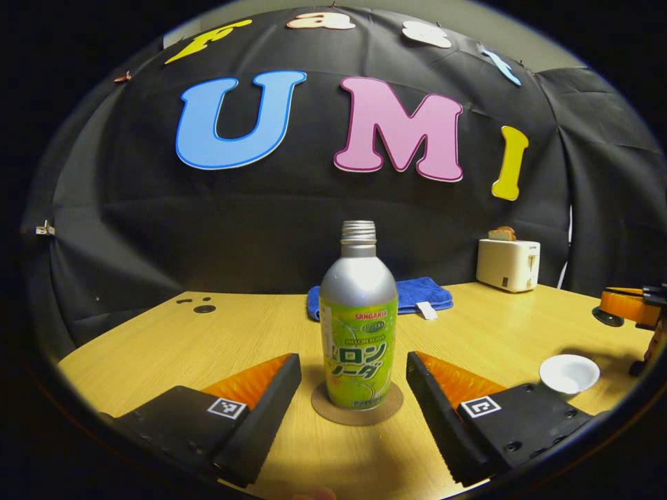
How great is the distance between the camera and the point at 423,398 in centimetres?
8.4

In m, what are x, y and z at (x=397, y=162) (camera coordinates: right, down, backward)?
(0.140, -0.227, -0.450)

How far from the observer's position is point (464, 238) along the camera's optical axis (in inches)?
20.35

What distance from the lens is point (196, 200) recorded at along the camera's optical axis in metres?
0.433

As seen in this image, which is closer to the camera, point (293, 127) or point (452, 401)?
point (452, 401)

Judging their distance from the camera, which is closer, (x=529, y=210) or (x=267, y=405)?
(x=267, y=405)

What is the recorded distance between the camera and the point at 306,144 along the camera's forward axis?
43.9 cm

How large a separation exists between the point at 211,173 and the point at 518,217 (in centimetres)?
85.4

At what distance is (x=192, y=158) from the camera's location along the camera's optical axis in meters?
0.398

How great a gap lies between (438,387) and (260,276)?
17.70 inches

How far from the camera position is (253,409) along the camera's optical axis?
0.065 metres

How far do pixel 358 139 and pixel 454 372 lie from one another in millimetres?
500

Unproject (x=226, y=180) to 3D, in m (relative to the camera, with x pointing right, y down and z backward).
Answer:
(-0.240, -0.177, -0.434)

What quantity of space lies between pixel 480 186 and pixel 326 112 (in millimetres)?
461

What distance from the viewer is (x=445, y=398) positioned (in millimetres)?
67

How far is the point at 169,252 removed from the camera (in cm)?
44.0

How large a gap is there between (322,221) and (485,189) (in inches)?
18.28

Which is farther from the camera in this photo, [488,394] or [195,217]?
[195,217]

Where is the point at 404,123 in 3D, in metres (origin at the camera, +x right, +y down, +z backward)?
(0.163, -0.351, -0.439)

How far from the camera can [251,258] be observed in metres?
0.470

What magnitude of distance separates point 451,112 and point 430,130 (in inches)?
4.74
